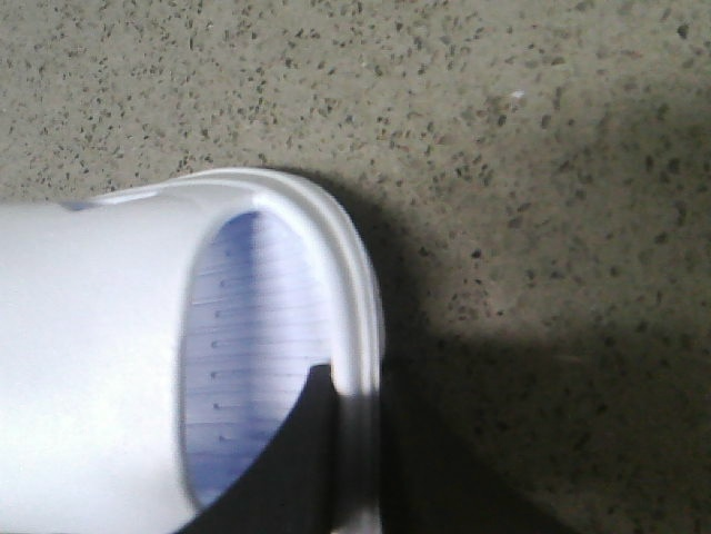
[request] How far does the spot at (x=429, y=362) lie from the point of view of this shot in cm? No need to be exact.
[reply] 14
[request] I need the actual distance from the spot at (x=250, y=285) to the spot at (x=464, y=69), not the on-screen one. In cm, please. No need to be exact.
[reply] 8
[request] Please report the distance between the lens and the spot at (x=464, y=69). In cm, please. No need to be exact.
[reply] 14
